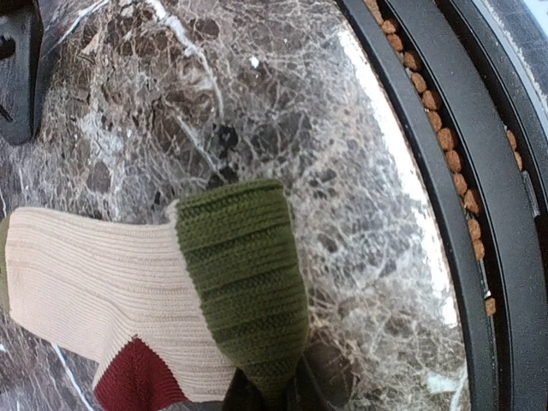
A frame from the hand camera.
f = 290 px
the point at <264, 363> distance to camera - 7 centimeters
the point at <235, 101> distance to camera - 11 centimeters
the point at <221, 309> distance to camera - 7 centimeters
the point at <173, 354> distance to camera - 10 centimeters
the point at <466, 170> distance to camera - 9 centimeters
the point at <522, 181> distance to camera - 8 centimeters
